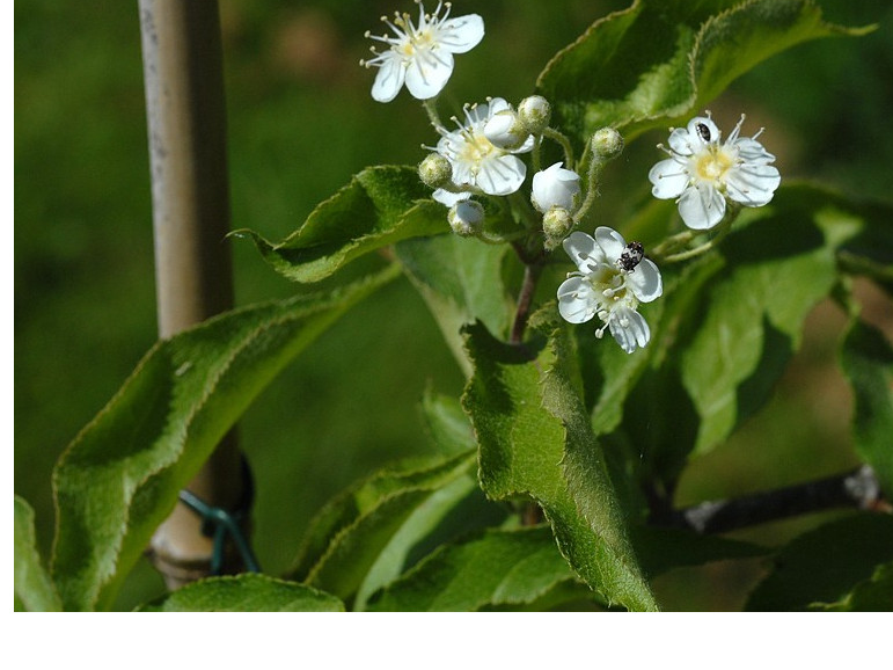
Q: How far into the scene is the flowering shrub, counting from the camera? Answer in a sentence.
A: That's 375 mm.
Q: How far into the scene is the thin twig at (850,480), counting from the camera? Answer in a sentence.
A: That's 387 mm.
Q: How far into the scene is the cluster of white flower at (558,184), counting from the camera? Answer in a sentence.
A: That's 296 mm.
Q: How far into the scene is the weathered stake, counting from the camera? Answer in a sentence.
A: That's 346 mm.
